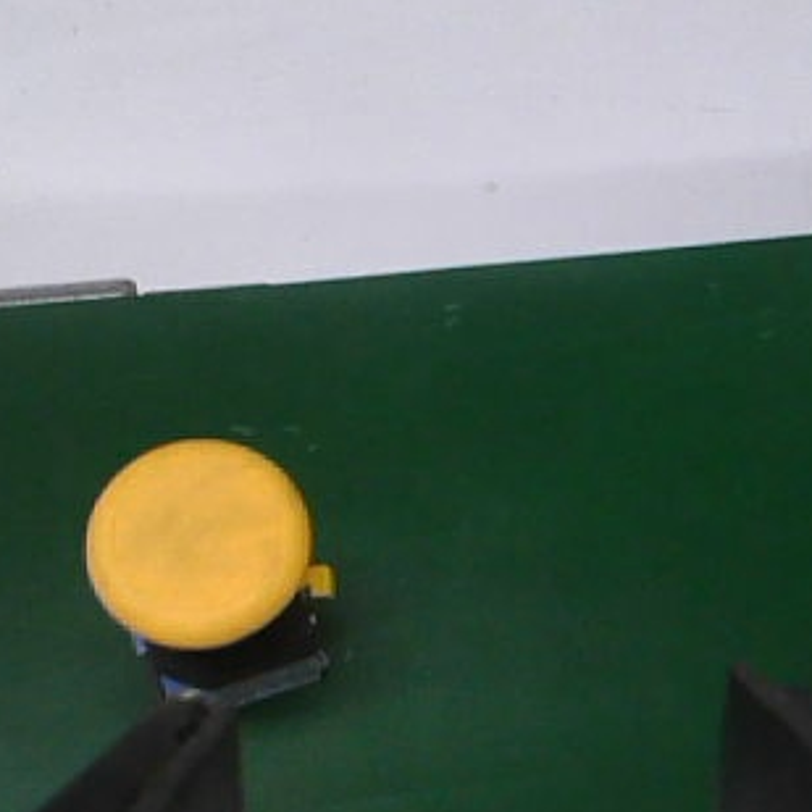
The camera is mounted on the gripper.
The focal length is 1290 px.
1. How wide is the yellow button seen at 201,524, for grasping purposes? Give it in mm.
40 millimetres
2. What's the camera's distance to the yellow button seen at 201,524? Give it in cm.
23.7 centimetres
